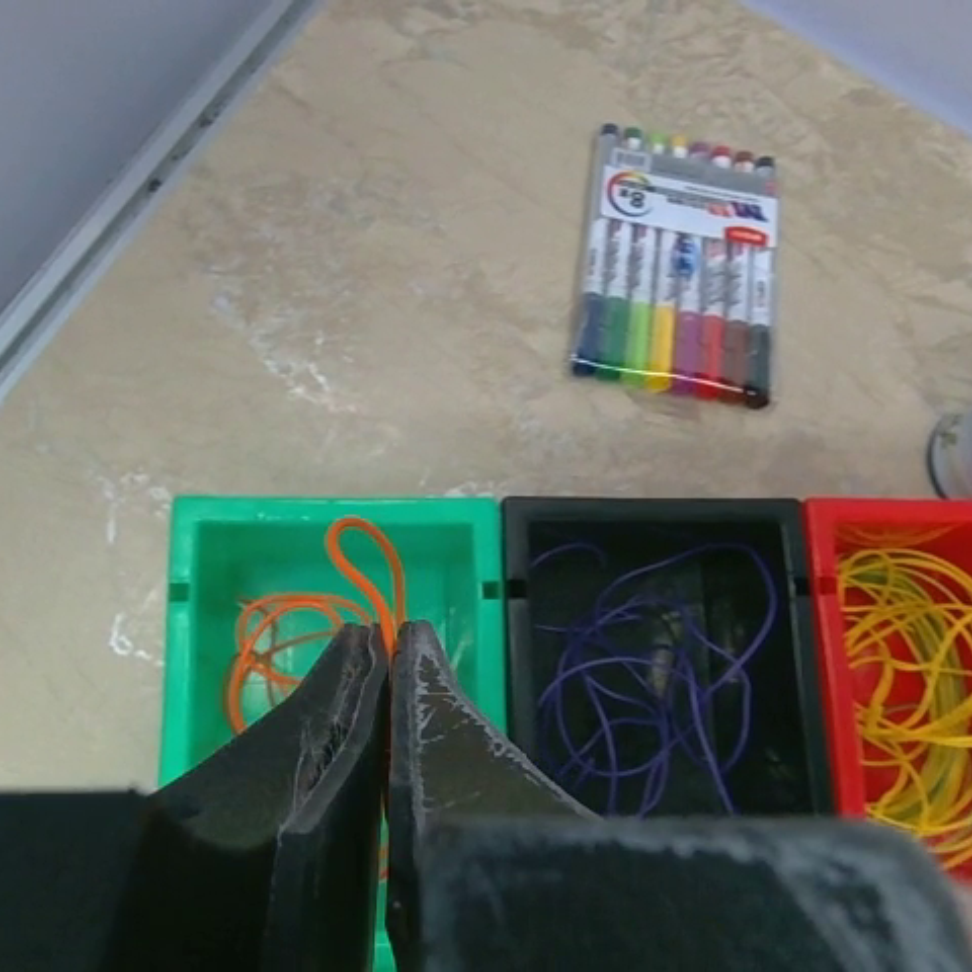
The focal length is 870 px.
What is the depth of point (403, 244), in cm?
43.6
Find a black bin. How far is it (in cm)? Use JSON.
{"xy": [649, 578], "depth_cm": 40.0}
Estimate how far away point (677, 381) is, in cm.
42.3
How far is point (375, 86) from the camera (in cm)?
45.5
